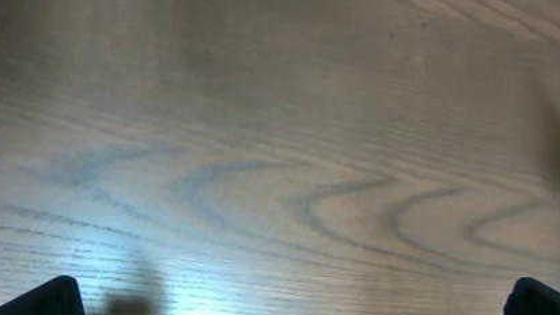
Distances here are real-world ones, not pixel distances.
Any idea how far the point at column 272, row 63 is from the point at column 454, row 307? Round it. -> 33 centimetres
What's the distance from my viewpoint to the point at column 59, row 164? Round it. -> 38 centimetres
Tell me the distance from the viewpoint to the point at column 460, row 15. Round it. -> 46 centimetres
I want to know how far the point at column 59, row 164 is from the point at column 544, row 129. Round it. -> 51 centimetres
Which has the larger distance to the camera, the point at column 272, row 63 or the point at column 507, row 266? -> the point at column 507, row 266
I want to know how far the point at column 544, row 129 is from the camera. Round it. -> 49 centimetres
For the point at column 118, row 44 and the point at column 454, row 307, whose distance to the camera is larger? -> the point at column 454, row 307
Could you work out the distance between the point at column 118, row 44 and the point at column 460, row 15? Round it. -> 35 centimetres
